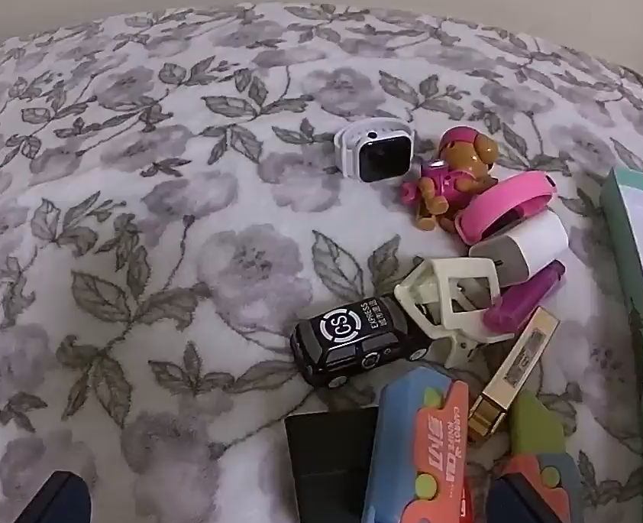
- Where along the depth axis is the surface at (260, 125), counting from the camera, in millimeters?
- 344 mm.
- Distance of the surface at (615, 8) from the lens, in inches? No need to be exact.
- 16 in.
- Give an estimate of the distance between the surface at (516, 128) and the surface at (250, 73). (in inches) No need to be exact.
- 9 in.
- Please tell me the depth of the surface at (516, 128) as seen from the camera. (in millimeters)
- 346 mm.
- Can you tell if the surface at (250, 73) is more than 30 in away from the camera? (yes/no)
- No.
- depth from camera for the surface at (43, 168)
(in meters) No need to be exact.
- 0.34 m.
